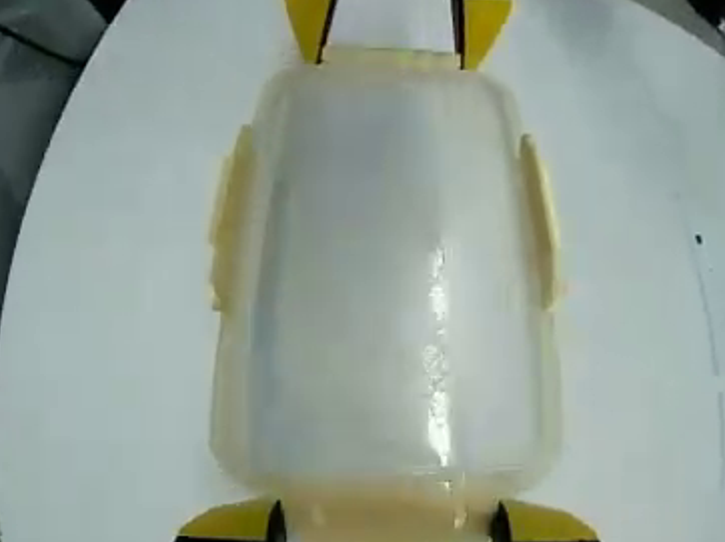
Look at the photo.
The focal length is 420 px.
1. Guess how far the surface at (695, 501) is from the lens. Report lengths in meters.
0.230 m.
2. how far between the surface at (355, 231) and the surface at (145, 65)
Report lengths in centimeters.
Best guess: 27.0 cm.
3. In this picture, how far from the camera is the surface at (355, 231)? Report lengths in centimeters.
About 18.6 cm.
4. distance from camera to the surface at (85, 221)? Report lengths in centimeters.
Its depth is about 24.2 cm.
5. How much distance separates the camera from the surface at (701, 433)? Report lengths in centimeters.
It's roughly 25.3 cm from the lens.
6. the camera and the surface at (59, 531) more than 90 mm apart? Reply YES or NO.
YES
